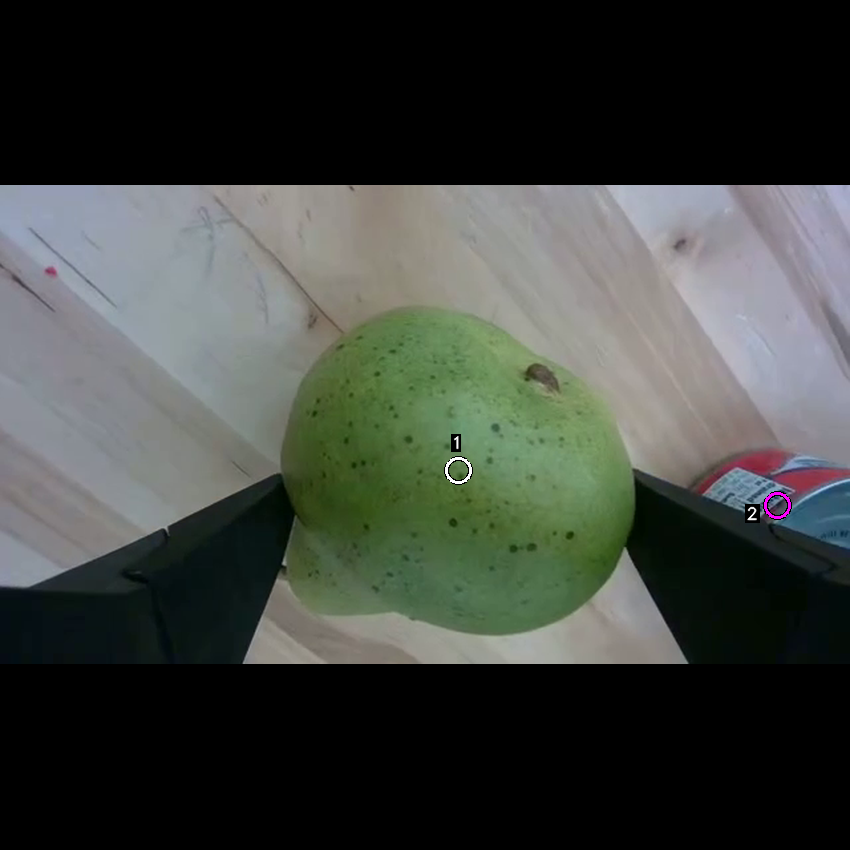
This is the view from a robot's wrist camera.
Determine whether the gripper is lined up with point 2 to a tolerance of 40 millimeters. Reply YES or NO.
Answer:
NO
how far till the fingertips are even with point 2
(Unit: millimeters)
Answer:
20 millimeters
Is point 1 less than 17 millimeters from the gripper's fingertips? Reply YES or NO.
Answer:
NO
